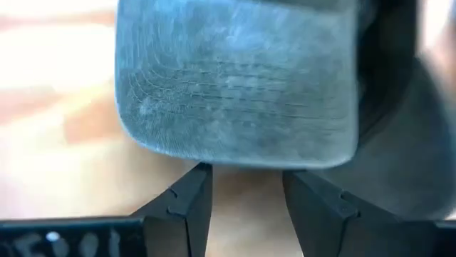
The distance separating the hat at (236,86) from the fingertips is 4.1 cm.
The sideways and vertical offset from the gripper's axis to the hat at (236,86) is 0.7 cm left and 3.8 cm up.
